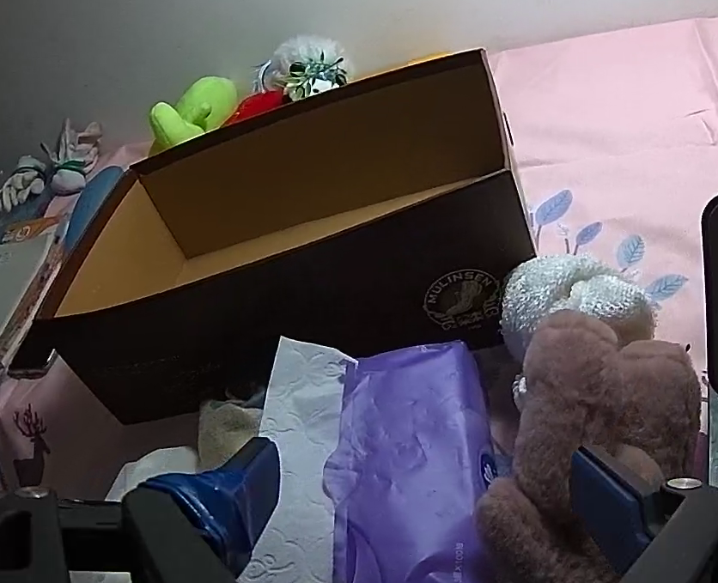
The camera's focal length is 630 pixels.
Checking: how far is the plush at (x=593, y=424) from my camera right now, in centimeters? 20.7 centimetres
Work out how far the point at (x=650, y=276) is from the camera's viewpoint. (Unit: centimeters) 37.2 centimetres
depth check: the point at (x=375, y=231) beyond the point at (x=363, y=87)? No
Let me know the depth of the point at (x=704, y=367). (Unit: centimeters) 30.6 centimetres
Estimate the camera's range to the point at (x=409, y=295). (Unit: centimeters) 35.0 centimetres
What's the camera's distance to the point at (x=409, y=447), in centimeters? 26.5 centimetres
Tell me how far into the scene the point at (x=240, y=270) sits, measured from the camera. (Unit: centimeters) 33.7 centimetres
